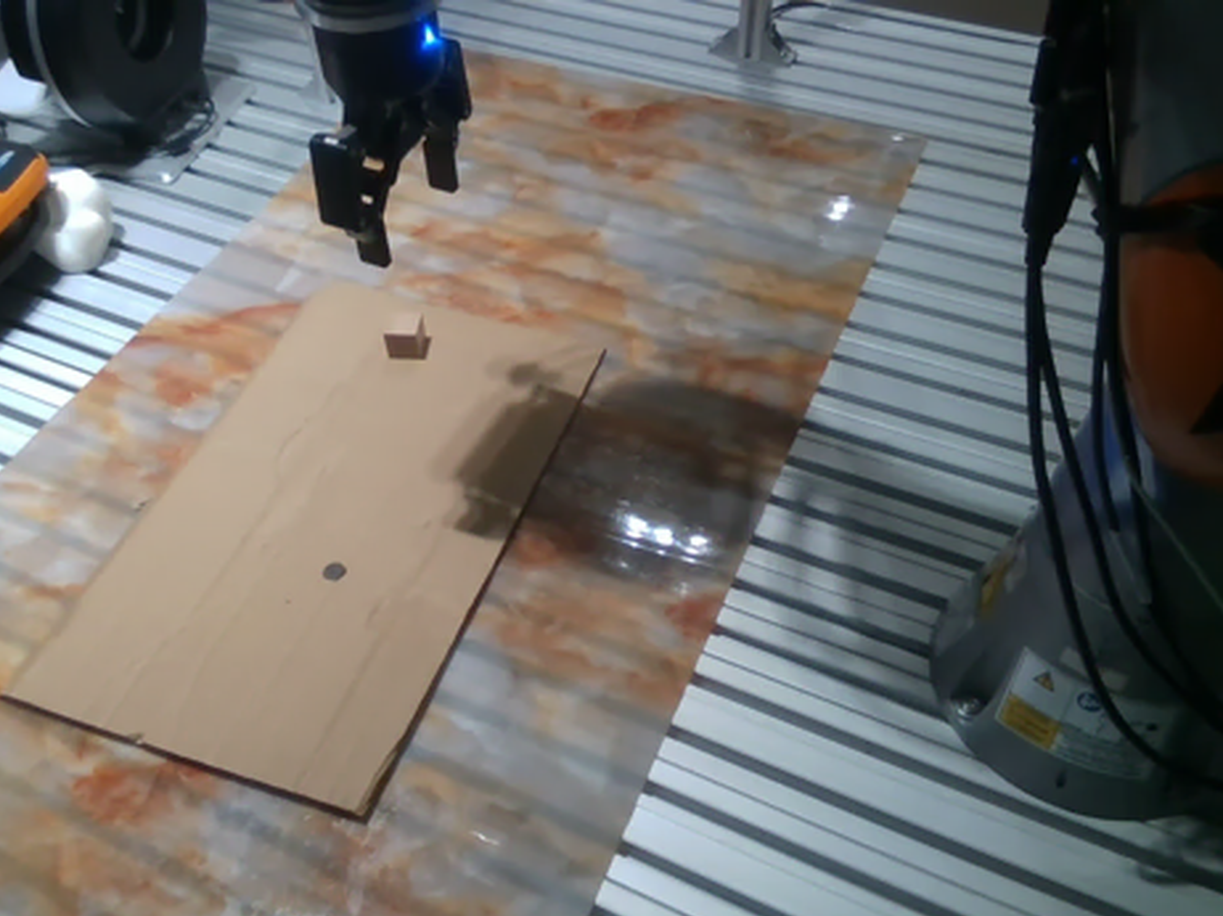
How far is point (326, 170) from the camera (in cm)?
73.6
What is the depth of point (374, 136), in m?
0.744
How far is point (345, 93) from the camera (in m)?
0.729
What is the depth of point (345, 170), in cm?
72.7
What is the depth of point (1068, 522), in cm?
68.7
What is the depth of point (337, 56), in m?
0.712
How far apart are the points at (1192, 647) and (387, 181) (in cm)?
54.0
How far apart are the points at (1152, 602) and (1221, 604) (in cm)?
3.4
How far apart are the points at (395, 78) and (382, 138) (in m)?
0.046
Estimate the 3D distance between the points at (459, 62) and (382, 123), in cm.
9.1
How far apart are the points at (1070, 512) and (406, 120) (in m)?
0.458
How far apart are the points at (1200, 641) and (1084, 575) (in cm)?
6.7
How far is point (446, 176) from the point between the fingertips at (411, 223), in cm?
4.5
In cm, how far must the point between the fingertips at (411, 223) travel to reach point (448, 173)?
4.6
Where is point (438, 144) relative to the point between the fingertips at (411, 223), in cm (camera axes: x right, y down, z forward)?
1.8, -5.4, -0.1
